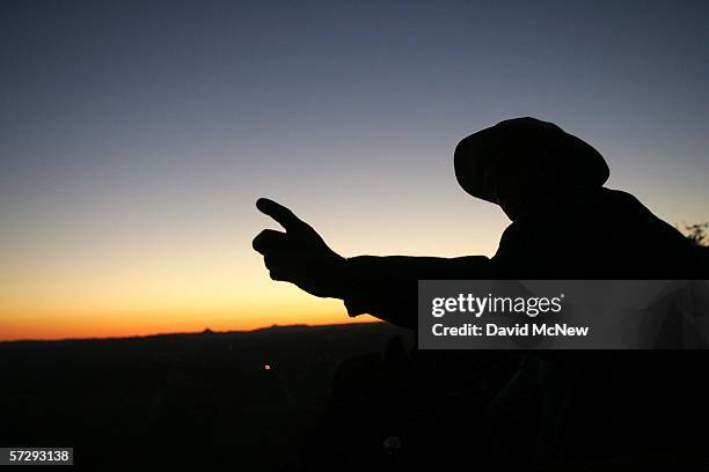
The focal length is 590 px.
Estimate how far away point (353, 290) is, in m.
0.867
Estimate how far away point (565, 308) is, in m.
0.885
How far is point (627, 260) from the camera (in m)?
0.881
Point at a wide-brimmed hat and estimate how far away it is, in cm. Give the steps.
Position in the image: (526, 157)
Opposite edges: (454, 157), (602, 157)
Span in pixels = 602 − 454 = 148 px
Physical span ≈ 32.0 cm
Depth = focal length × physical span ÷ span in pixels = 590 × 32.0 ÷ 148 = 127.6 cm
